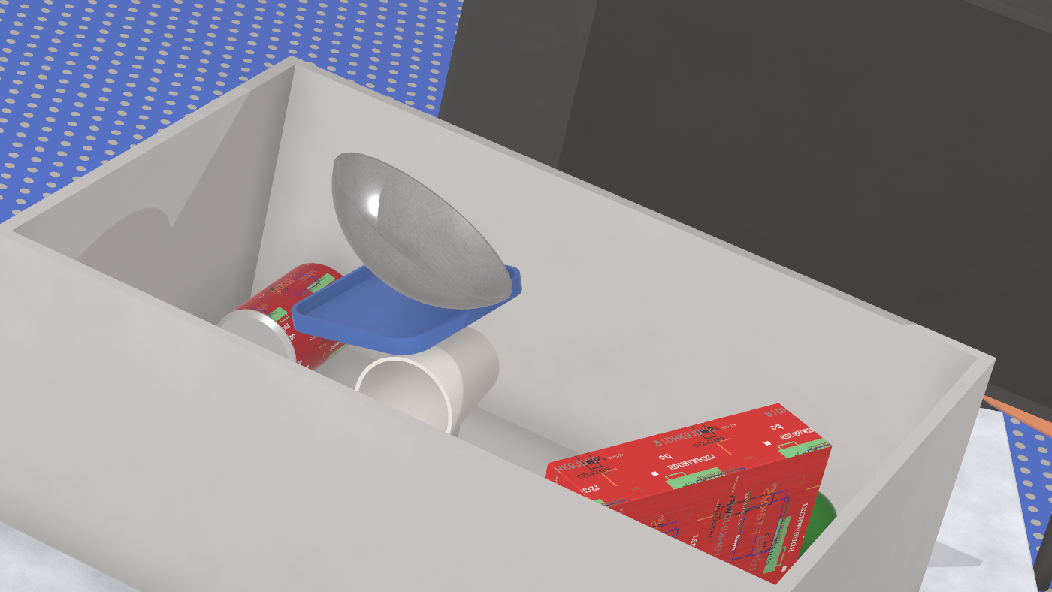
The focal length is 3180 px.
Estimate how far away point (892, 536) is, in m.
2.21
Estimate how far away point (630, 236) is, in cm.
238.5
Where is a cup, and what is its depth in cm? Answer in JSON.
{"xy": [436, 379], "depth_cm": 227.9}
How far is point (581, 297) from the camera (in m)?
2.42
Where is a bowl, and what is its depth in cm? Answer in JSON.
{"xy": [415, 237], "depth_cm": 237.4}
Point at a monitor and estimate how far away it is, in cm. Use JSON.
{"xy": [841, 151], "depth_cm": 244.5}
